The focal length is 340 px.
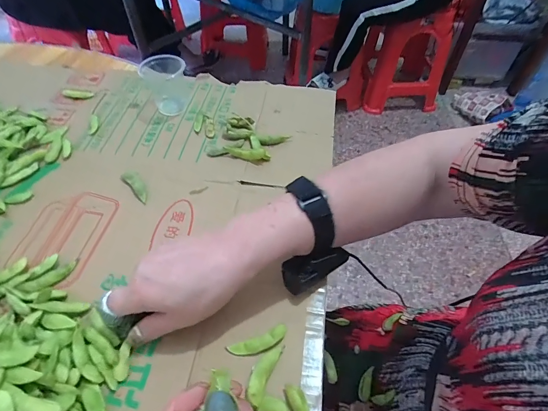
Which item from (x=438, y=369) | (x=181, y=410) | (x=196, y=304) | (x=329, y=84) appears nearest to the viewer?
(x=181, y=410)

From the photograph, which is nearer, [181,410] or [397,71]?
[181,410]

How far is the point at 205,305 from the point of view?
0.925 feet

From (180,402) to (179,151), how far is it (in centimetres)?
32.4

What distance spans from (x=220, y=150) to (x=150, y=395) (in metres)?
0.294

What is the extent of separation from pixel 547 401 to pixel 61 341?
0.363 m

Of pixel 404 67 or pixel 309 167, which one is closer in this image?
pixel 309 167

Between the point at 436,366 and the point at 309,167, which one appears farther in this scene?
the point at 309,167

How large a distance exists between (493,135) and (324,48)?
1607 millimetres

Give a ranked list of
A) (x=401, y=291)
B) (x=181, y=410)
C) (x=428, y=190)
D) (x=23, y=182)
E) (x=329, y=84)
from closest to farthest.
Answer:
(x=181, y=410), (x=428, y=190), (x=23, y=182), (x=401, y=291), (x=329, y=84)

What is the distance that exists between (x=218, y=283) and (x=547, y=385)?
0.762 ft

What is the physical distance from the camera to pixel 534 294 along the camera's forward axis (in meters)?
0.227

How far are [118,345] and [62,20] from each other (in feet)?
4.738

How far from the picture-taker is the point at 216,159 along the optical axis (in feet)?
1.510

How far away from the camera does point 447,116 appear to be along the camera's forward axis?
5.366 ft

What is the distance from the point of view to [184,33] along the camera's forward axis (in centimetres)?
183.6

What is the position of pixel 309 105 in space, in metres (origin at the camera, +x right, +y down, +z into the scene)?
(0.056, -0.158, 0.531)

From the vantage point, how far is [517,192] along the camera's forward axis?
0.253m

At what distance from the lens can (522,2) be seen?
57.91 inches

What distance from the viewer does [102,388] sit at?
0.291 meters

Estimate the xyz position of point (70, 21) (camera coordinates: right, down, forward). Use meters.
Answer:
(-0.775, -0.702, 1.304)

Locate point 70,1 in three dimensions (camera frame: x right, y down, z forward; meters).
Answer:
(-0.734, -0.738, 1.239)

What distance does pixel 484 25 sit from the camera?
1518 mm
